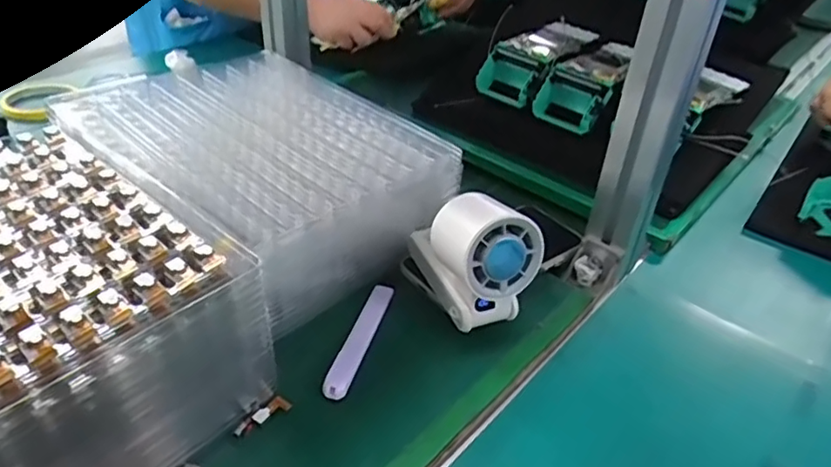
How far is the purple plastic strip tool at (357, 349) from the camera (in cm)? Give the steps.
Edges: (386, 285), (329, 399)
True size across the line of sight ≈ 9.1 cm
Size in pixels = sqrt((386 - 329)^2 + (399 - 285)^2) = 127 px
Focal length ≈ 590 px
Depth = focal length * true size / size in pixels = 590 * 9.1 / 127 = 42.3 cm
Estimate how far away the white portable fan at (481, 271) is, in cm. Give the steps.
Edges: (420, 229), (512, 320)
True size across the line of sight ≈ 9.5 cm
Size in pixels = sqrt((512 - 420)^2 + (320 - 229)^2) = 129 px
Depth = focal length * true size / size in pixels = 590 * 9.5 / 129 = 43.4 cm
